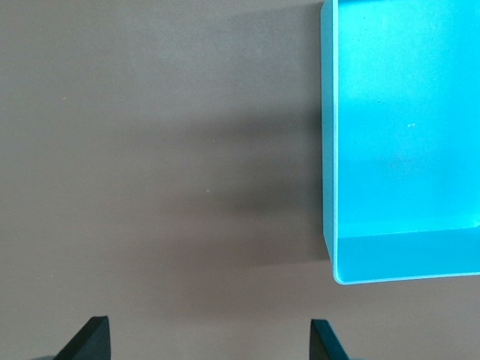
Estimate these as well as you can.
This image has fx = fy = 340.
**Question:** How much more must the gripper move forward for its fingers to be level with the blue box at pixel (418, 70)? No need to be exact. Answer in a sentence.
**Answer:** Measured along the approach axis, the fingertips are short of the blue box at pixel (418, 70) by 27 centimeters.

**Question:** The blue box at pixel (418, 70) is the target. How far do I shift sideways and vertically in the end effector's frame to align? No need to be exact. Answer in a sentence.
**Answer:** The in-plane displacement from the gripper axis to the blue box at pixel (418, 70) amounts to 24 centimeters to the right and 19 centimeters up.

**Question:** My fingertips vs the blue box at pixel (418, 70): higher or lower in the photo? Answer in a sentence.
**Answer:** The fingertips are lower in the photo.

